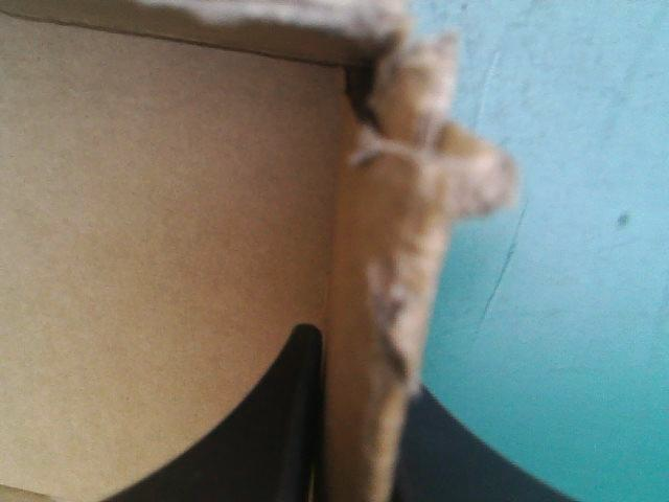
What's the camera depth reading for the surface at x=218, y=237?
175 millimeters.
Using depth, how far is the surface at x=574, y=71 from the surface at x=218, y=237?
125 millimeters.
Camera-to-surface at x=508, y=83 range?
163 millimeters.
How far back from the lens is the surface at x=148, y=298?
180 millimeters.
